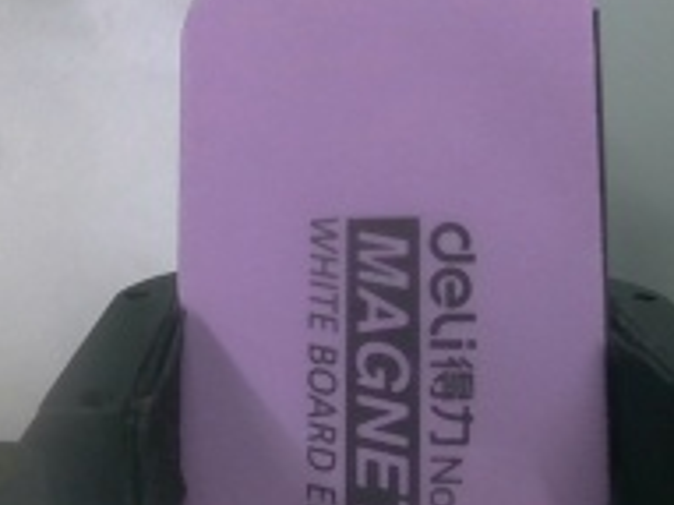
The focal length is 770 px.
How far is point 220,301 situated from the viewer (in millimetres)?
80

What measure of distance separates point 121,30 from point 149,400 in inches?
9.15

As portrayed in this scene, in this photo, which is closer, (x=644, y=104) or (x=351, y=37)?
(x=351, y=37)

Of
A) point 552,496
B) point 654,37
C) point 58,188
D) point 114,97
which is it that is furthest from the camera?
point 114,97

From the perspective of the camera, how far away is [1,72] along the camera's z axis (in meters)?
0.259

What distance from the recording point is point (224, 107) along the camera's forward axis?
0.275 ft

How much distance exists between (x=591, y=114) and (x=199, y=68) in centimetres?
4.2

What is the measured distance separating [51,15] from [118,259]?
0.117 metres

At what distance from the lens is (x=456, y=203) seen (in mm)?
78

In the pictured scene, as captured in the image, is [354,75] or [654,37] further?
[654,37]

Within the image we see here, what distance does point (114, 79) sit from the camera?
0.258 meters

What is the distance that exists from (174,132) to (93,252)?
0.051m

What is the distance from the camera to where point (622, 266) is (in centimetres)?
14.7

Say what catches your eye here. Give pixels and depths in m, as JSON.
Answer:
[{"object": "purple magnetic whiteboard eraser", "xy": [386, 337], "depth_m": 0.077}]

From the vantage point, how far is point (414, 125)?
0.080 m

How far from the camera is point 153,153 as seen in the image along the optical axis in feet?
0.779

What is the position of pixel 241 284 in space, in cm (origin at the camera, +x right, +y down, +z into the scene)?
(-1.0, 0.3, 8.0)

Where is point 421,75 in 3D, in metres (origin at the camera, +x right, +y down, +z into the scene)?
(0.009, -0.018, 0.081)
